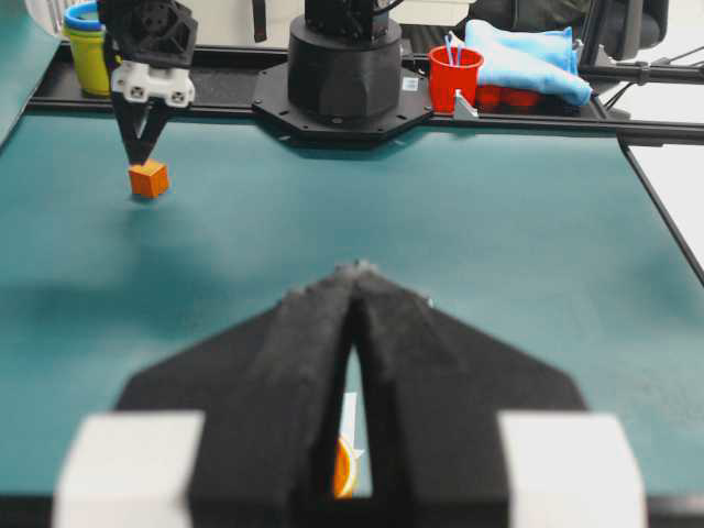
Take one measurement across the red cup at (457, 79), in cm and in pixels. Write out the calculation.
True size ≈ 5.3 cm
Edges: (430, 79), (476, 79)
Size in the image = 476 - 430 = 46 px
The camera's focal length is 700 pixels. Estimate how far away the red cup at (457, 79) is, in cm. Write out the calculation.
Depth = focal length * true size / size in the image = 700 * 5.3 / 46 = 80.7 cm
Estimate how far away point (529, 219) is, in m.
0.648
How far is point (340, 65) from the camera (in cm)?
72.9
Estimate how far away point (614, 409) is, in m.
0.471
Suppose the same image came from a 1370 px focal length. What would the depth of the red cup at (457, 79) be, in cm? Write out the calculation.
Depth = focal length * true size / size in the image = 1370 * 5.3 / 46 = 157.8 cm
